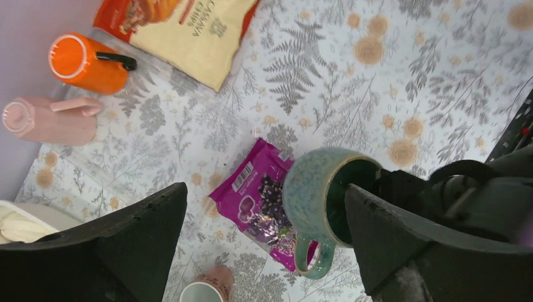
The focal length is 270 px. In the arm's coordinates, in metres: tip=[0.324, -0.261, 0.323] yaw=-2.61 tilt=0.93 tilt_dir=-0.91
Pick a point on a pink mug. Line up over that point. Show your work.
Pink mug: pixel (45, 119)
Spot straight below the gripper: (296, 173)
Gap right in the picture ≈ -0.388 m
Gap up in the picture ≈ 0.083 m
Picture right, in the arm's axes = (cos(yaw), sin(yaw)) = (cos(-2.61), sin(-2.61)) = (-0.862, -0.507)
Picture up, in the arm's axes = (-sin(yaw), cos(yaw)) = (0.507, -0.862)
Move = gap right × picture right + gap up × picture up = -0.388 × (-0.862, -0.507) + 0.083 × (0.507, -0.862) = (0.377, 0.125) m
Goal = tip + move = (0.324, -0.261) + (0.377, 0.125) = (0.701, -0.136) m
Distance to move = √(0.377² + 0.125²) = 0.397 m
Already lined up (within 0.02 m)? 0.397 ≥ 0.02, so no
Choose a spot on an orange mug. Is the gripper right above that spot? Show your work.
Orange mug: pixel (89, 66)
Spot straight below the gripper: (296, 173)
Gap right in the picture ≈ -0.322 m
Gap up in the picture ≈ 0.170 m
Picture right, in the arm's axes = (cos(yaw), sin(yaw)) = (cos(-2.61), sin(-2.61)) = (-0.862, -0.507)
Picture up, in the arm's axes = (-sin(yaw), cos(yaw)) = (0.507, -0.862)
Move = gap right × picture right + gap up × picture up = -0.322 × (-0.862, -0.507) + 0.170 × (0.507, -0.862) = (0.364, 0.017) m
Goal = tip + move = (0.324, -0.261) + (0.364, 0.017) = (0.688, -0.244) m
Distance to move = √(0.364² + 0.017²) = 0.364 m
Lined up (within 0.02 m)? 0.364 ≥ 0.02, so no
